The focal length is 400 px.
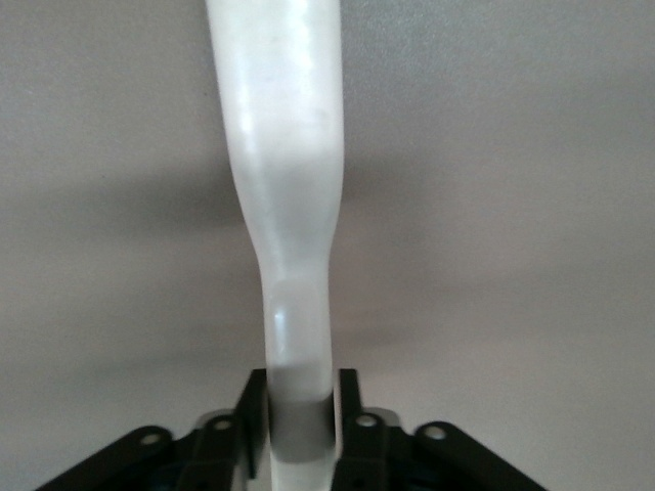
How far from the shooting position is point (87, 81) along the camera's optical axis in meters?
0.163

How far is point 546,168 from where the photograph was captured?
0.176 metres

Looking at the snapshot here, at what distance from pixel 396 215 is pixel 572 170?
0.081 metres

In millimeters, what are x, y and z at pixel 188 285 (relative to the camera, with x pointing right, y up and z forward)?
(-70, -19, 196)

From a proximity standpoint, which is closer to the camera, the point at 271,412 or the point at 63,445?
the point at 271,412

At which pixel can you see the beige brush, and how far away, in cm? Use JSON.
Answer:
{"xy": [281, 173], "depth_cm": 14.0}

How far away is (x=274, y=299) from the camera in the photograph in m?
0.148

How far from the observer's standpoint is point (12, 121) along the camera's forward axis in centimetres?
16.9

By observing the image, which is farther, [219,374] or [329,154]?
[219,374]

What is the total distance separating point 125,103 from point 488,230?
171mm

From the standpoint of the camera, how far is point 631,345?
0.208m

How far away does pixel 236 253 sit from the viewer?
0.623 ft

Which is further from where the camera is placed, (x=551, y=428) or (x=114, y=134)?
(x=551, y=428)

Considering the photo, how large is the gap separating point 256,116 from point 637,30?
0.155 meters

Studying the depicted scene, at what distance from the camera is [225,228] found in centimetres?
18.6

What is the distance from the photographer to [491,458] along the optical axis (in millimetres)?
98

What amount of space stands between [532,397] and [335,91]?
0.639 feet

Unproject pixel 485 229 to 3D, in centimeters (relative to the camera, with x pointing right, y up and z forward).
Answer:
(7.3, 0.8, 18.6)
